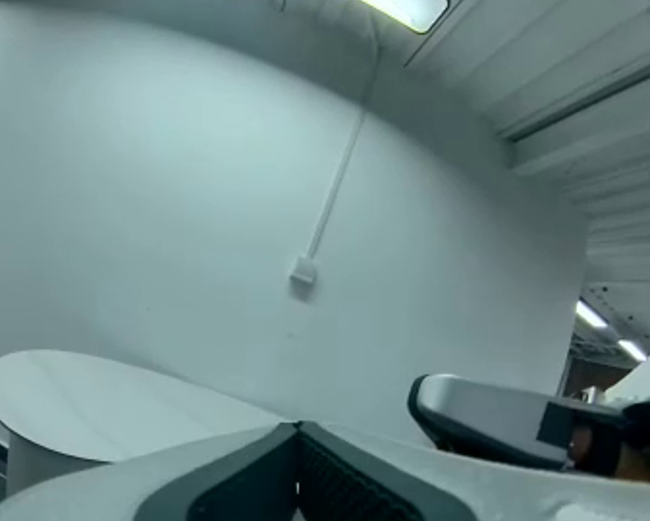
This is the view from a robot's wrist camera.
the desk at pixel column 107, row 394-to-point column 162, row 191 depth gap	16 inches.
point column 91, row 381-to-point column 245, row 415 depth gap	10 inches.
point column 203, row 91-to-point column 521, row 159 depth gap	18 inches.
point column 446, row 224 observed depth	57 inches.
